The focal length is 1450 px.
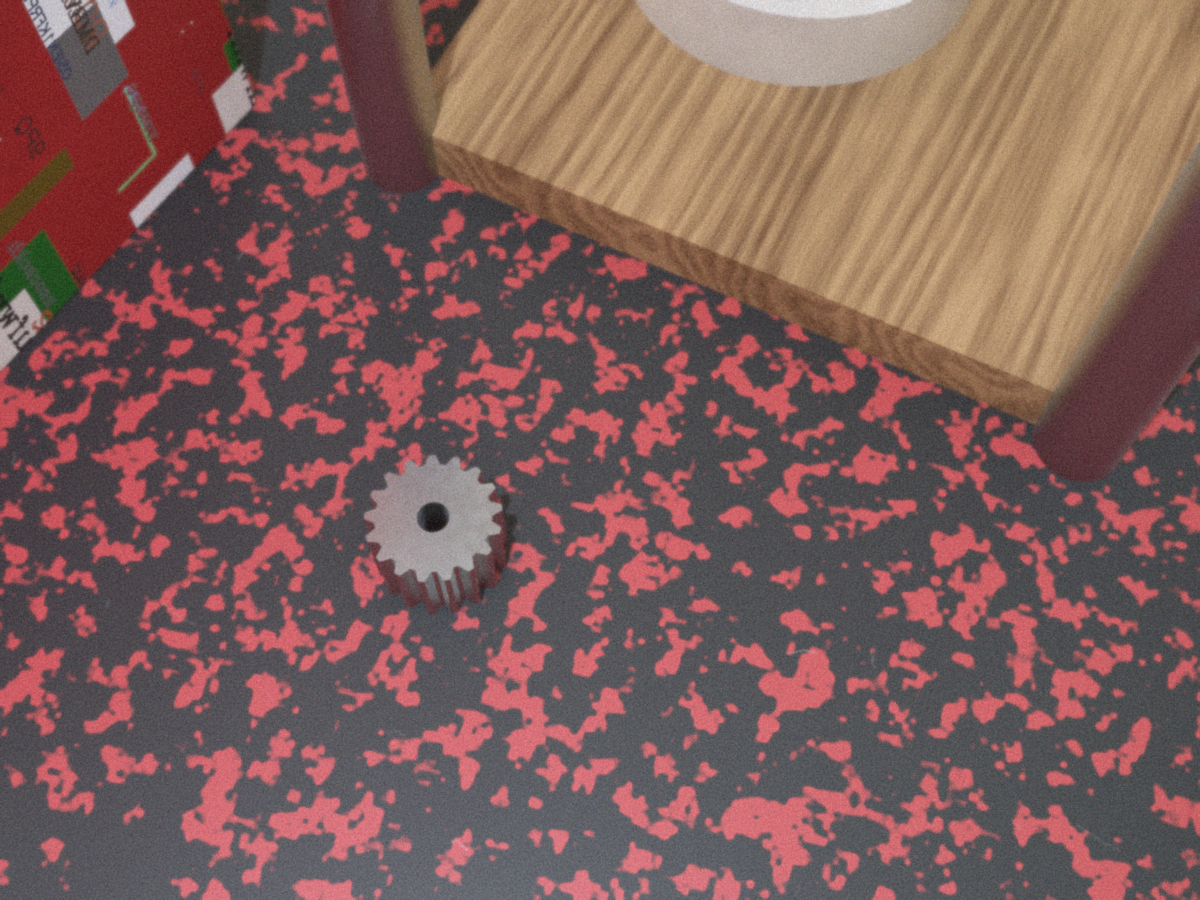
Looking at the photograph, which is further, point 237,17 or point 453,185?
point 237,17

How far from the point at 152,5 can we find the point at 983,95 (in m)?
0.199

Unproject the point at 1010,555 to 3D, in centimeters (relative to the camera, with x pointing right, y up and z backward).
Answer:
(9.1, -2.3, -32.3)

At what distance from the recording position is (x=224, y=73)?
36.1cm

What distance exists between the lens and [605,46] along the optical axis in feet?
1.206

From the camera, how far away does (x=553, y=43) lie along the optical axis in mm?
368

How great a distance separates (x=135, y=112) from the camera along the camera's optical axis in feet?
1.112

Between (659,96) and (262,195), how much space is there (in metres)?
0.103

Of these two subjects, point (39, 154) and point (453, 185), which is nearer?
point (39, 154)

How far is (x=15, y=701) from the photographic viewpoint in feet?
1.014

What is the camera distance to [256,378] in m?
0.344

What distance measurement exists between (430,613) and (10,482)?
4.05 inches

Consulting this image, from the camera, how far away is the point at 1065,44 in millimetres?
367

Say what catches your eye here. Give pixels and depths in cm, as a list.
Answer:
- gear (444, 553): 30.2 cm

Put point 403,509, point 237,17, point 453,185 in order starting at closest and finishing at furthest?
point 403,509 < point 453,185 < point 237,17

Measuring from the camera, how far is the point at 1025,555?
12.71 inches

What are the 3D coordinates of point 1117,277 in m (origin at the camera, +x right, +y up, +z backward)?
(0.120, 0.040, -0.336)

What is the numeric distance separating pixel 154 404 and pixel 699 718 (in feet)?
0.481
